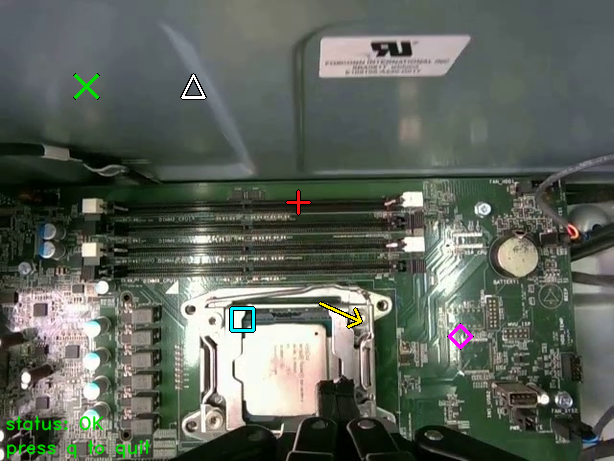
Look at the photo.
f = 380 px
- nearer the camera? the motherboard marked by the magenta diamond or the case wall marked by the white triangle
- The case wall
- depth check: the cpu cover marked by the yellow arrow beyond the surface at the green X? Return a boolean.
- True
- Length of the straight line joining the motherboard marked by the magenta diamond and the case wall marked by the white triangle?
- ~0.163 m
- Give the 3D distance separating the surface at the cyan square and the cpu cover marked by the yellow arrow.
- ~0.056 m
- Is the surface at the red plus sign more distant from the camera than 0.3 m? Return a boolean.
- False
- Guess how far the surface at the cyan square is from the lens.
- ~0.180 m
